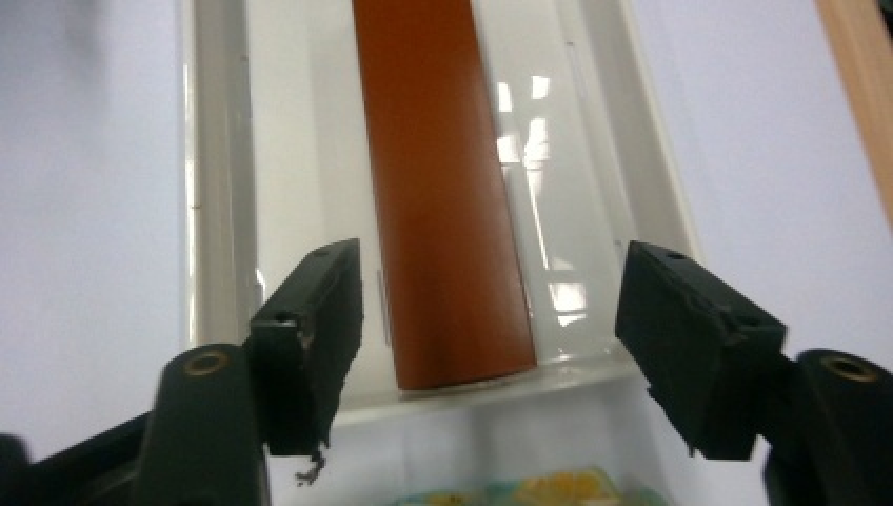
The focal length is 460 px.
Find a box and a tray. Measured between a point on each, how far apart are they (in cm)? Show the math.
Box: pixel (447, 199), depth ≈ 16.5 cm
Tray: pixel (215, 211), depth ≈ 18.9 cm
Difference across the image ≈ 9.6 cm
Depth difference = 18.9 - 16.5 = 2.4 cm
Total distance = √(difference across the image² + depth difference²) = √(9.6² + 2.4²) = 9.9 cm
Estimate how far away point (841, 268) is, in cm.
24.8
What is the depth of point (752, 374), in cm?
6.9
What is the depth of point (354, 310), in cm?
9.5
